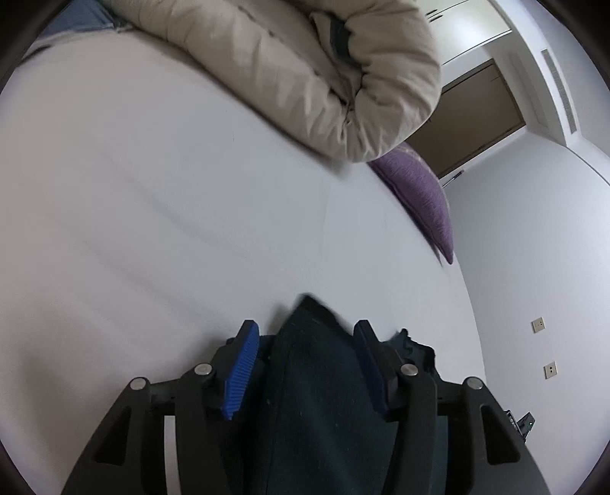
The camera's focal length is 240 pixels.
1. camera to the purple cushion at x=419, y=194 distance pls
~62.8 cm
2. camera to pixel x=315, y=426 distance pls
~13.6 cm
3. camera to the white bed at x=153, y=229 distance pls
~13.8 cm
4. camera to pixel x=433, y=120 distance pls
~195.3 cm
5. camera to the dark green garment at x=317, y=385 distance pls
~16.1 cm
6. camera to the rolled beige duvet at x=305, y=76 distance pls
~28.6 cm
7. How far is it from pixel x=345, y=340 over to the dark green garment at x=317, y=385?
~6.3 cm
